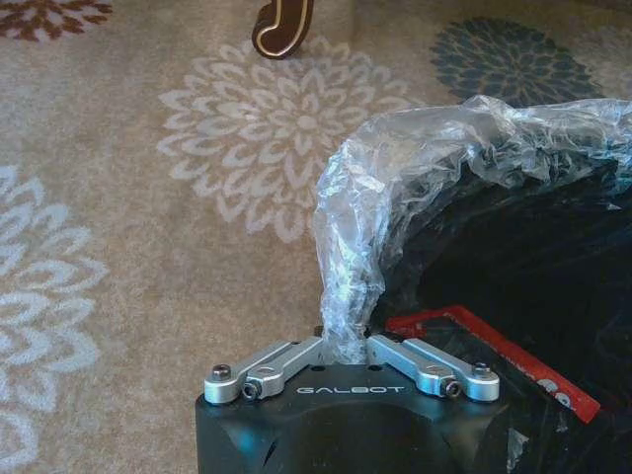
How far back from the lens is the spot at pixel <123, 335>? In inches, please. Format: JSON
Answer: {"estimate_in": 17.3}
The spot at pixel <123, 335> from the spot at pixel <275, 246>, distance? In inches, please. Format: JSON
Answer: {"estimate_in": 8.2}
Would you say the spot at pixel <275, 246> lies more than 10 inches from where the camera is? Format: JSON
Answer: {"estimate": true}
